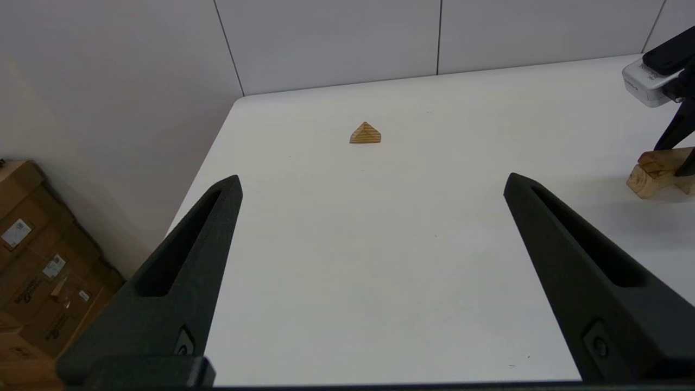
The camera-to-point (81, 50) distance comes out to 66 centimeters.
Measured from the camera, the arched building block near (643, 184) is 39 centimeters away.
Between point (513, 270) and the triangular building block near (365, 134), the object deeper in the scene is the triangular building block near (365, 134).
